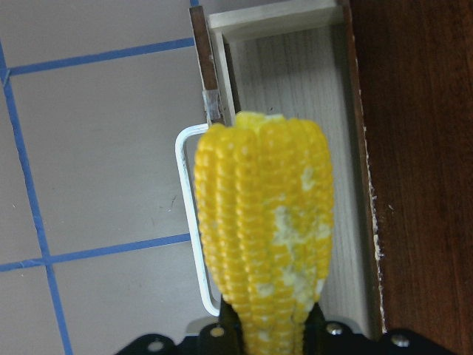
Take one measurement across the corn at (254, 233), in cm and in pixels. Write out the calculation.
True size ≈ 4.8 cm
Opposite edges: (200, 233), (332, 233)
Size in pixels = 332 - 200 = 132 px
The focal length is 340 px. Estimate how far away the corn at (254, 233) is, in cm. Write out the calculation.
Depth = focal length × true size / size in pixels = 340 × 4.8 / 132 = 12.4 cm
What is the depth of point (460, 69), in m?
0.23
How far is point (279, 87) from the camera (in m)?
0.31
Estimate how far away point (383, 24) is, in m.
0.22
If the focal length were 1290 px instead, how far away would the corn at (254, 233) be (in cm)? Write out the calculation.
Depth = focal length × true size / size in pixels = 1290 × 4.8 / 132 = 46.9 cm
